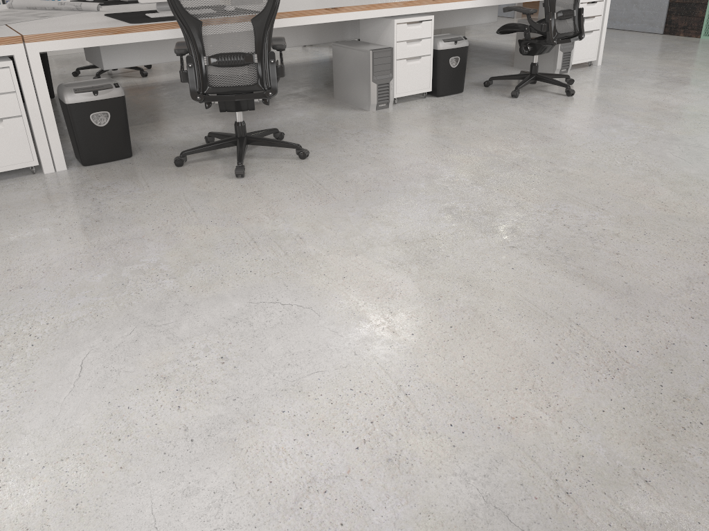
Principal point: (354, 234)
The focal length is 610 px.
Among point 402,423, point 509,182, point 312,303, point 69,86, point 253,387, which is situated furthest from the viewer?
point 69,86

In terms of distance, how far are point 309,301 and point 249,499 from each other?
0.88m

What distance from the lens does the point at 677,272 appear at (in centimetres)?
238

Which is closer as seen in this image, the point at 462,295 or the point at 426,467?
the point at 426,467

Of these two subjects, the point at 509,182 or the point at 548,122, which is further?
the point at 548,122

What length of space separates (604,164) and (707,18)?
17.7 feet

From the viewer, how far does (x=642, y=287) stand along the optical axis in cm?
228

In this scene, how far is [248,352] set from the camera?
197 cm

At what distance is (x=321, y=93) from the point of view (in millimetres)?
5285

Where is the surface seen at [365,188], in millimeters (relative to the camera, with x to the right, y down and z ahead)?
(61, -245, 3250)

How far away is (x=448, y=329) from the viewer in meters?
2.06

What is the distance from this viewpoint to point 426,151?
12.5ft

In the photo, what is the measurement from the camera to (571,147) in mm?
3799

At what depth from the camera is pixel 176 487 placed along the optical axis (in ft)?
4.89

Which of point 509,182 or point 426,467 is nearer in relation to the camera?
point 426,467

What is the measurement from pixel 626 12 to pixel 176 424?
850 centimetres

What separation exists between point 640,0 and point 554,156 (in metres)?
5.70

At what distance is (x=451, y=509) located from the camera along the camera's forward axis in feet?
4.64

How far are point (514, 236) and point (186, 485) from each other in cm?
174

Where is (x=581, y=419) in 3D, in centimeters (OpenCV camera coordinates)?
(62, 50, 167)

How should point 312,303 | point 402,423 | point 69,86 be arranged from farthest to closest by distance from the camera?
point 69,86
point 312,303
point 402,423

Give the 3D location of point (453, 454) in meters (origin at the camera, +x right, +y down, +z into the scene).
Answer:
(0.25, 0.56, 1.57)

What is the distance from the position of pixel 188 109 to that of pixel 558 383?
3.90 m
